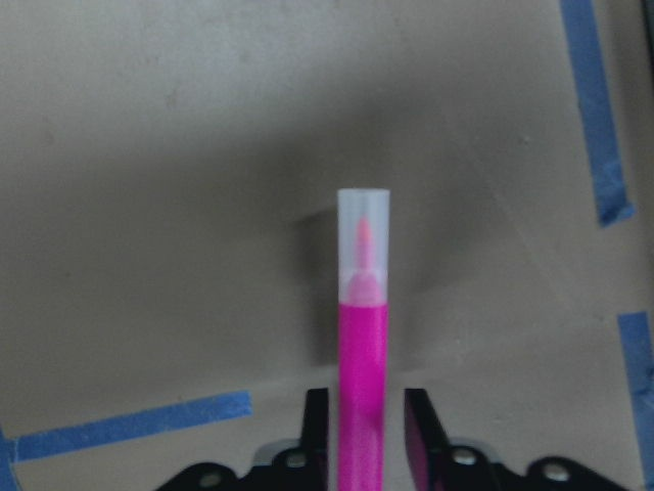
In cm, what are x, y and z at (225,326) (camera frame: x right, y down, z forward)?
(-3.8, 2.8, 17.0)

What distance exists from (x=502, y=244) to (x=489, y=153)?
31 millimetres

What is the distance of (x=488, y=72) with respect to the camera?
0.154m

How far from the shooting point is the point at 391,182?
6.33 inches

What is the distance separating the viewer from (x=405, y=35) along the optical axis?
154 mm

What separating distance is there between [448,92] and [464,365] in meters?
0.094

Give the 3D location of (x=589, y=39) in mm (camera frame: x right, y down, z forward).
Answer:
(83, -67, 151)

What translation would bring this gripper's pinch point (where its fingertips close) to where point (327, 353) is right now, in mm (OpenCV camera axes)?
(-13, -19, 10)

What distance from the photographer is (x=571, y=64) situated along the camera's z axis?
0.153m

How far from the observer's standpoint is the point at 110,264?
16.9cm

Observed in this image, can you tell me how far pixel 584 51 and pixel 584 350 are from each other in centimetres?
10.0

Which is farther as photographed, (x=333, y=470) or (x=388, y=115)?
(x=388, y=115)

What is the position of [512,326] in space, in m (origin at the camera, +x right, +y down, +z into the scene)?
(0.064, 0.028, 0.165)

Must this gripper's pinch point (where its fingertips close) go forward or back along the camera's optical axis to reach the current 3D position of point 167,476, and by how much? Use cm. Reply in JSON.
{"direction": "forward", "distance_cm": 1.9}

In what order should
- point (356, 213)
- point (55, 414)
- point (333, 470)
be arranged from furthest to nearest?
1. point (55, 414)
2. point (356, 213)
3. point (333, 470)

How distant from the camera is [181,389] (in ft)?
0.572

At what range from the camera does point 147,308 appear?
17.1 centimetres

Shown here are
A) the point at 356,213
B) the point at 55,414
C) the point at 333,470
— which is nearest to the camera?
the point at 333,470

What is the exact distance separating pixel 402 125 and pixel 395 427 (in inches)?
3.73

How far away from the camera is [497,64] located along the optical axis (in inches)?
6.06

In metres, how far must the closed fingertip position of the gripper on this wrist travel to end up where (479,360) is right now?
0.045

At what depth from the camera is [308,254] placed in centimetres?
16.5

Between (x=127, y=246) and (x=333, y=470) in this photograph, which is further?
(x=127, y=246)

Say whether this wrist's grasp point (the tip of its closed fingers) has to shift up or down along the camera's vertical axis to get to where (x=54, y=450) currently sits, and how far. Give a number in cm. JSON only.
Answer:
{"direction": "down", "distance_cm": 2.0}

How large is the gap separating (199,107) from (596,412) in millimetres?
174
